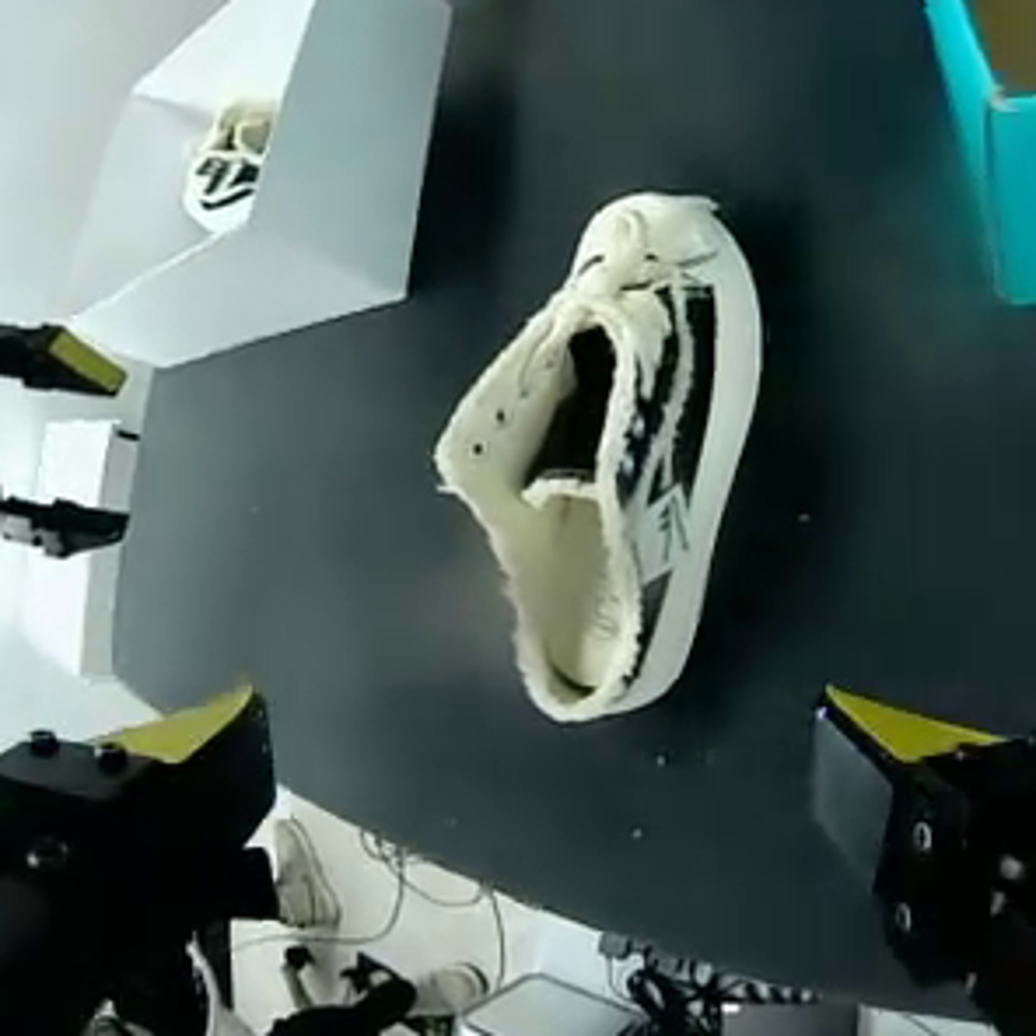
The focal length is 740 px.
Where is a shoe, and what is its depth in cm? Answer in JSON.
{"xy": [638, 421], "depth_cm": 29.6}
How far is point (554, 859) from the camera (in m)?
0.360
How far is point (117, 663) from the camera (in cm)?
68.1
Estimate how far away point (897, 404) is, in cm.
31.2
